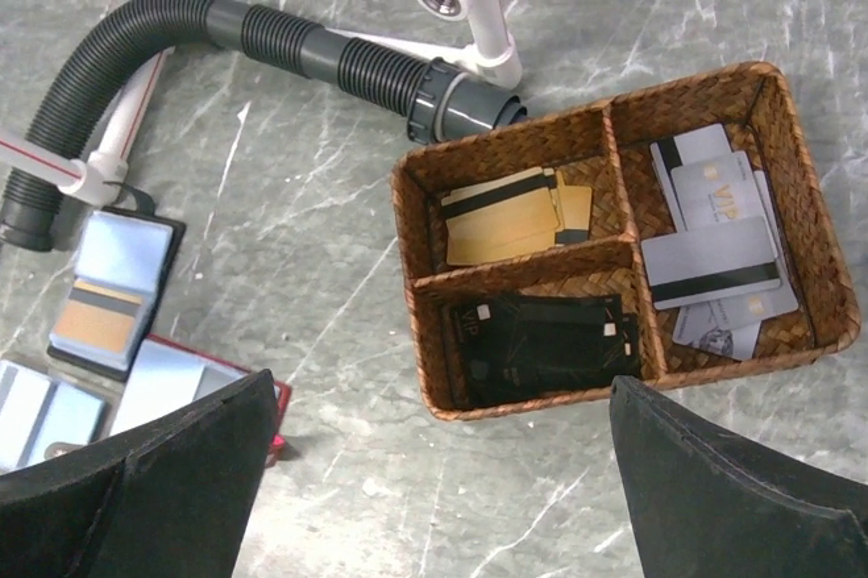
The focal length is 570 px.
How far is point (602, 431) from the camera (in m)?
0.417
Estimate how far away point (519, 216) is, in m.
0.454
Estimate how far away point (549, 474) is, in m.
0.420
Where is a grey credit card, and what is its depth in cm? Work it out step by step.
Pixel: (713, 262)
Edge pixels: (703, 227), (717, 297)
Apparent size = sqrt((717 - 703)**2 + (297 - 227)**2) = 71 px
Physical size ~ 5.2 cm
Distance from the camera = focal length * physical size / apparent size = 570 * 5.2 / 71 = 41.7 cm
